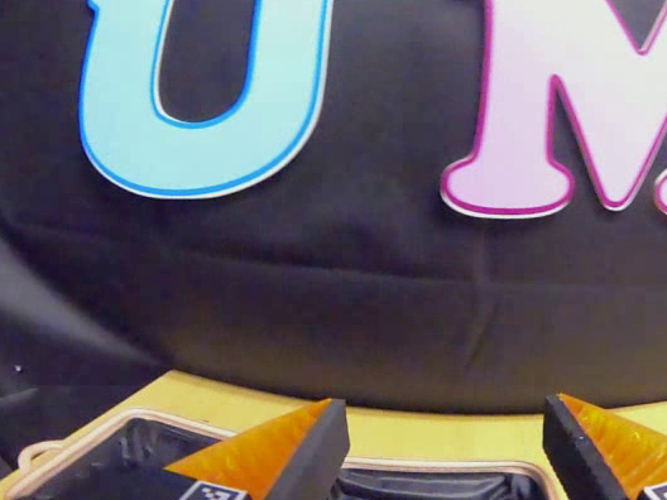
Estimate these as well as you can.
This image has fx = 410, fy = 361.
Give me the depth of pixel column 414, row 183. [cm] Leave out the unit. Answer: 33.8
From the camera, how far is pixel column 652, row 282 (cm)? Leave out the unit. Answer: 32.4
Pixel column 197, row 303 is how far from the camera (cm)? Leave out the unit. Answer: 46.6
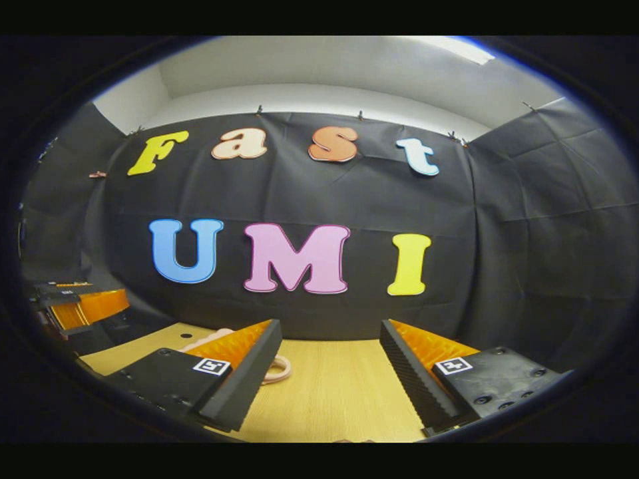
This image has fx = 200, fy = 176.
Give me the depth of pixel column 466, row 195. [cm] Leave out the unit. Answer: 74.6
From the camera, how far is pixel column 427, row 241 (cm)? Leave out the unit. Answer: 73.2
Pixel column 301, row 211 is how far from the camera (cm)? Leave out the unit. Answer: 69.9
